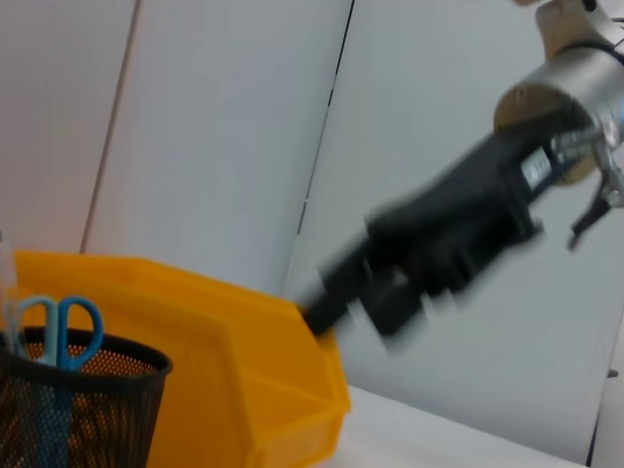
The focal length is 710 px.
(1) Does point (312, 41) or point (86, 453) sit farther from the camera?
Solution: point (312, 41)
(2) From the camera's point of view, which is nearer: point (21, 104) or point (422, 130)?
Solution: point (21, 104)
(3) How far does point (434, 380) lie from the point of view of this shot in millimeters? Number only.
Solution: 844
